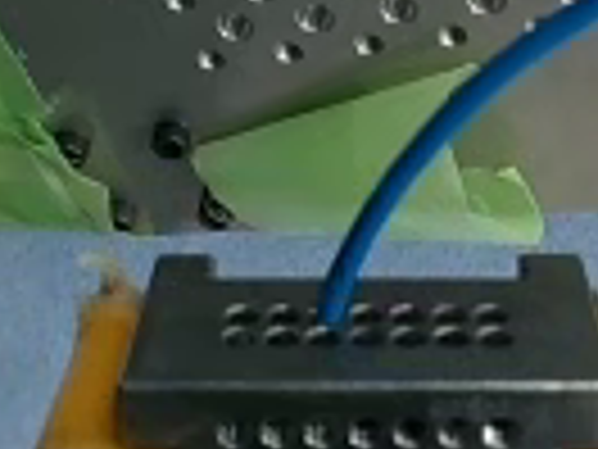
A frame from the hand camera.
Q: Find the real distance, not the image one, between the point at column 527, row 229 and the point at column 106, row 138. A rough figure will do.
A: around 11 cm
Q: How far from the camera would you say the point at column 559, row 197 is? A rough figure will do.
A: around 35 cm
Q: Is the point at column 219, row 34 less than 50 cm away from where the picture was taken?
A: yes
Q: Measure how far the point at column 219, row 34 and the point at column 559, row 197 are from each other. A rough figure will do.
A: around 10 cm
